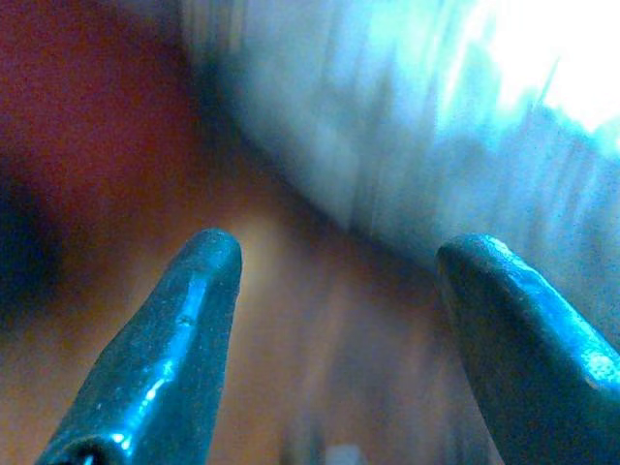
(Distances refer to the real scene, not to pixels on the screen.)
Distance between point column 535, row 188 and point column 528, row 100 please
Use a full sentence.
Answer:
As the crow flies, point column 535, row 188 to point column 528, row 100 is 9.1 cm.
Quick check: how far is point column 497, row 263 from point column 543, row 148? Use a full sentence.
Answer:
Taking depth into account, point column 497, row 263 and point column 543, row 148 are 38.3 cm apart.
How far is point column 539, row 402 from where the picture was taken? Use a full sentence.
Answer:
Looking through the camera, point column 539, row 402 is about 6.2 cm away.
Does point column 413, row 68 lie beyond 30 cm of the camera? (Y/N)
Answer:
Y
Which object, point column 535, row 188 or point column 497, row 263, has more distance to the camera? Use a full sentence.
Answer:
When point column 535, row 188 and point column 497, row 263 are compared by camera distance, the farther is point column 535, row 188.
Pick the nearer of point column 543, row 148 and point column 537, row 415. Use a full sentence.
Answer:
Measured from the camera, the closer of point column 543, row 148 and point column 537, row 415 is point column 537, row 415.
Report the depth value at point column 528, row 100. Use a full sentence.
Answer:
Point column 528, row 100 sits 39.6 cm from the camera.
